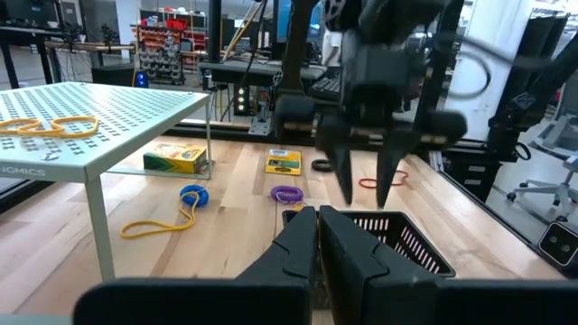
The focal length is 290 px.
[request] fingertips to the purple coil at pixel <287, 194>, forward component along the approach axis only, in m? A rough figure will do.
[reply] 0.36 metres.
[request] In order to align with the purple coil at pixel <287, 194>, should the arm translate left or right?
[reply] Left.
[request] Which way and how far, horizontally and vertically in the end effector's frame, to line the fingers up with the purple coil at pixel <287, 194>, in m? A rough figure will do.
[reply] 0.02 metres left, 0.16 metres down.
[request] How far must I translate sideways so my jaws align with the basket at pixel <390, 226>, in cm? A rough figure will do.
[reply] 12 centimetres right.
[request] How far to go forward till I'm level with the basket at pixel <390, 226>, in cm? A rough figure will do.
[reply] 23 centimetres.
